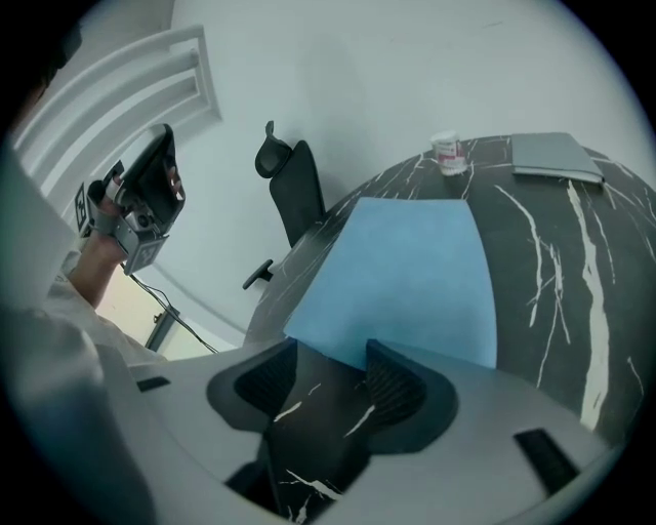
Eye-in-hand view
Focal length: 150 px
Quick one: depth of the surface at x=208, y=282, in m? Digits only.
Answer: 0.889
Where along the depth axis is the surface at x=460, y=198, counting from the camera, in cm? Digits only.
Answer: 17.7
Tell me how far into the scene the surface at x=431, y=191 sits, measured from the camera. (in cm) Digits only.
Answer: 23.4
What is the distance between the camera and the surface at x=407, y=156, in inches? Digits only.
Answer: 18.1
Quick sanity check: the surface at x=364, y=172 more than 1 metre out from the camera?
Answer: Nope.
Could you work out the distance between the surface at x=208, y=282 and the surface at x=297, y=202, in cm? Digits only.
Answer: 82.2
